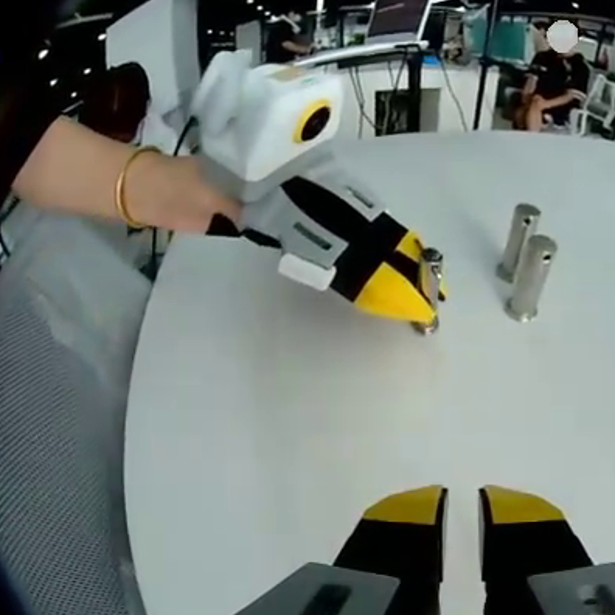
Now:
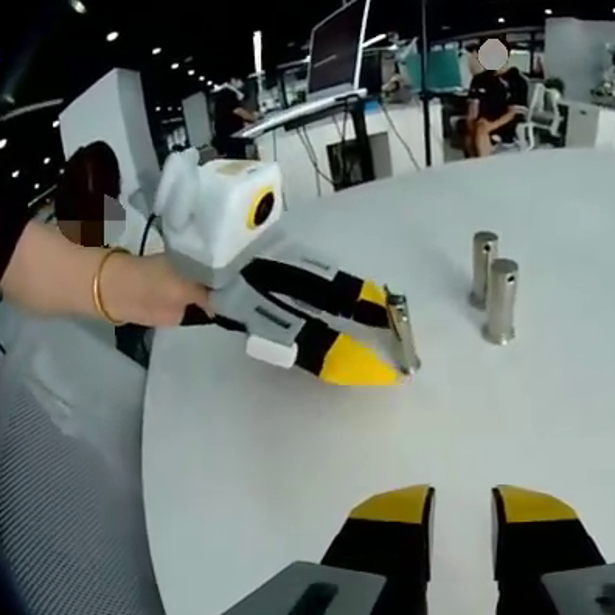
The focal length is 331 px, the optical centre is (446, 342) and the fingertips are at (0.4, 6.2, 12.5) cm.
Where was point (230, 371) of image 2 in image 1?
[248, 291]
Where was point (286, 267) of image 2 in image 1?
[328, 194]
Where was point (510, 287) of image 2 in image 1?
[544, 265]
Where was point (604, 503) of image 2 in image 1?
[593, 507]
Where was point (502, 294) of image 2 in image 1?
[534, 271]
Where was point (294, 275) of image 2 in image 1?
[335, 204]
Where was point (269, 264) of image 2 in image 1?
[310, 186]
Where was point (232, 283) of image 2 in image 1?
[267, 197]
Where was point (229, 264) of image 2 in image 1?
[264, 179]
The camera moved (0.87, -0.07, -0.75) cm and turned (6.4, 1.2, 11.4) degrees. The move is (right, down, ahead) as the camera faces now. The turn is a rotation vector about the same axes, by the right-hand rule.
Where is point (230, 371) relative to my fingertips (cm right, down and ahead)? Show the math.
In image 1: (248, 291)
Lens distortion: too large to triangulate
Estimated depth ≈ 24.3 cm
Right of the camera ≈ -18.8 cm
Down from the camera ≈ 2.5 cm
Offset = (right, down, depth) − fingertips = (-18.8, 2.5, 24.3) − (0.4, 6.2, 12.5) = (-19.2, -3.7, 11.8) cm
Would the fingertips close on that exact spot? no
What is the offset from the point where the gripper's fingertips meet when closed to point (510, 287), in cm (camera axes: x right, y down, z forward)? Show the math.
In image 1: (544, 265)
Lens distortion: too large to triangulate
Estimated depth ≈ 21.7 cm
Right of the camera = (x − centre x) × depth / focal length = (510 − 446) × 21.7 / 331 = 4.2 cm
Down from the camera = (y − centre y) × depth / focal length = (287 − 342) × 21.7 / 331 = -3.6 cm
Offset = (right, down, depth) − fingertips = (4.2, -3.6, 21.7) − (0.4, 6.2, 12.5) = (3.8, -9.8, 9.2) cm
Would the fingertips close on that exact spot? no
